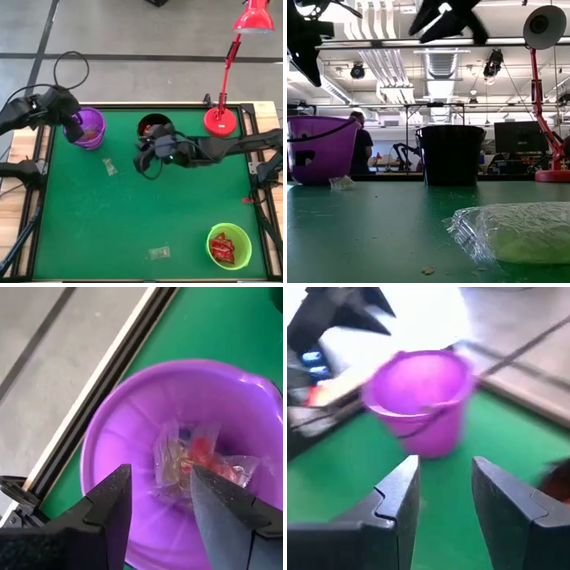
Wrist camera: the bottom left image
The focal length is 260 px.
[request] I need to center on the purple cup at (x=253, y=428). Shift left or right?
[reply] right
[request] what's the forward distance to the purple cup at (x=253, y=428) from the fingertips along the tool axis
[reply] 4.5 inches
